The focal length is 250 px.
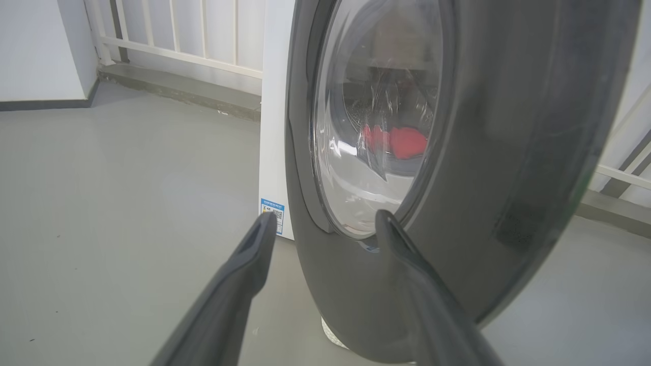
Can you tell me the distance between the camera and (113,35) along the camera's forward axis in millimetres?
1157

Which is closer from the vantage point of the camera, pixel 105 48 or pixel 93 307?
pixel 93 307

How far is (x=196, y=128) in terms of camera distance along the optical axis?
114.3cm

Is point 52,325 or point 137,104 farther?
point 137,104

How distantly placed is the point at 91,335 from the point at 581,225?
1.655 meters

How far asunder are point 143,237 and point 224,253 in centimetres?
22.2

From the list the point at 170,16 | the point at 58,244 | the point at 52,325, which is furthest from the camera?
the point at 170,16

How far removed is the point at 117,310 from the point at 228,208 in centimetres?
36.4

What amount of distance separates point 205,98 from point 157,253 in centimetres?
80.1

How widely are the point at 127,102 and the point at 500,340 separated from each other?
5.691ft

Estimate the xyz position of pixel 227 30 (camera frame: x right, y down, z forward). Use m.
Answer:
(-0.410, -0.619, 1.052)

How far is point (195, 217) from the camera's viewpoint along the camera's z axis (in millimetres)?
739

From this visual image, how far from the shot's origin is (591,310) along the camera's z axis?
0.673 metres

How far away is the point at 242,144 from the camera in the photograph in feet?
3.598

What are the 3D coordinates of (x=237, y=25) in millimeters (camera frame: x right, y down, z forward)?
(-359, -625, 1028)

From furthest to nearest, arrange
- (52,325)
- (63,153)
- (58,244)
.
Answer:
(63,153) → (58,244) → (52,325)

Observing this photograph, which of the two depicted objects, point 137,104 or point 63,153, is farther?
point 137,104

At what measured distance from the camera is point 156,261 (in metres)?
0.608

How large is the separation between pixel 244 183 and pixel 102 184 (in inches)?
17.32

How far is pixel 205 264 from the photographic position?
623mm

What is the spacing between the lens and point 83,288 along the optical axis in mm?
521

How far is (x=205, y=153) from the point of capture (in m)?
1.002

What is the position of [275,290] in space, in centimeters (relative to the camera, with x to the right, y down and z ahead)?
(-11.5, 28.0, 60.4)
